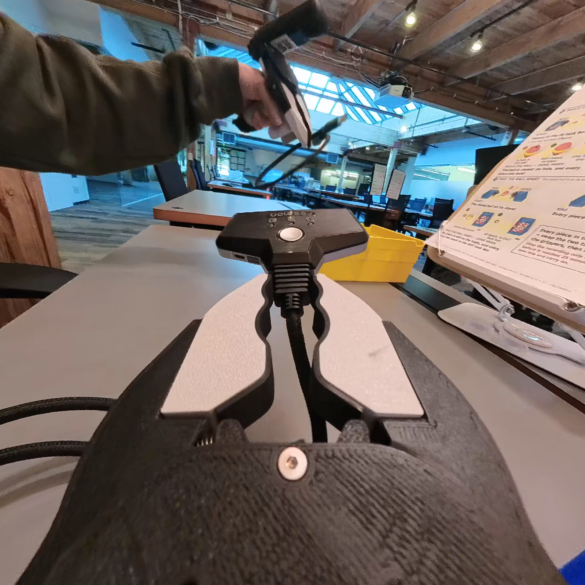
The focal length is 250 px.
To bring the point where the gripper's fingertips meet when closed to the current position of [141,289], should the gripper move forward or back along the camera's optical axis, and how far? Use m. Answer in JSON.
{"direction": "forward", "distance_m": 0.215}

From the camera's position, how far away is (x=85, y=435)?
16.4 cm

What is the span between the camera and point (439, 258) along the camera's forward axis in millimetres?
430

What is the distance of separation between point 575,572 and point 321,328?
117 mm

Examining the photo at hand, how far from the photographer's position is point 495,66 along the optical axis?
13.279ft

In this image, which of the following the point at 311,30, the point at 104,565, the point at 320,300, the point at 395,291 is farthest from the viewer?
the point at 395,291

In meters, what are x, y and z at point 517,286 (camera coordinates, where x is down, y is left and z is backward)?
(-0.007, -0.269, -0.293)

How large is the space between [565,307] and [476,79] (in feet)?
23.203

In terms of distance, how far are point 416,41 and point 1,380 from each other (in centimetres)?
618.5

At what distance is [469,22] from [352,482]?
5333 millimetres

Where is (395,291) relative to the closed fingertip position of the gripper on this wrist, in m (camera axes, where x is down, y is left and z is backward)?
(0.005, -0.219, -0.381)

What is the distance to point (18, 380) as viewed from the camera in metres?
0.194

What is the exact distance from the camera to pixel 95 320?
27.9cm

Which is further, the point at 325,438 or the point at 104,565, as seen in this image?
the point at 325,438

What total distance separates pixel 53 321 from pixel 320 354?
32.7cm

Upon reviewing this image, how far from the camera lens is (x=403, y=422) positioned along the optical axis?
0.202ft

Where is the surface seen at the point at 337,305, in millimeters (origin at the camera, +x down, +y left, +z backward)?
(6, -19, -102)

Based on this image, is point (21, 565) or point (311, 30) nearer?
point (21, 565)

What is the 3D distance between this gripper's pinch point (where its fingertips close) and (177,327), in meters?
0.205

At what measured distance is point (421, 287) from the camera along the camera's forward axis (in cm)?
57.9

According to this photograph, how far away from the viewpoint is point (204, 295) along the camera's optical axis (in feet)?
1.220

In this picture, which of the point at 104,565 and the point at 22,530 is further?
the point at 22,530

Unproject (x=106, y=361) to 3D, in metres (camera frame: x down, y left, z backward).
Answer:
(0.063, 0.172, -0.226)

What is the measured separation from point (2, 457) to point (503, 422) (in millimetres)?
361

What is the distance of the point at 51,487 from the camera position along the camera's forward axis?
0.448ft

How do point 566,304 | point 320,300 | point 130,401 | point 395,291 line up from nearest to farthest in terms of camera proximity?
point 130,401 < point 320,300 < point 566,304 < point 395,291

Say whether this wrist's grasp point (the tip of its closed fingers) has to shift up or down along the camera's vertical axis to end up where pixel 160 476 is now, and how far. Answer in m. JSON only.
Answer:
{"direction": "down", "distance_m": 0.044}
